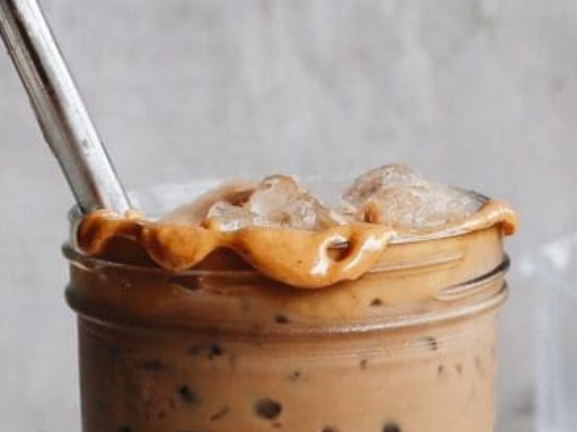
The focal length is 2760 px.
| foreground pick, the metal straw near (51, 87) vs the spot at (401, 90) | metal straw near (51, 87) |
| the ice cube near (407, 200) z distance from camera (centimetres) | 54.9 |
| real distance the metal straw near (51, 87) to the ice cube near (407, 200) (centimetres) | 7.5 |
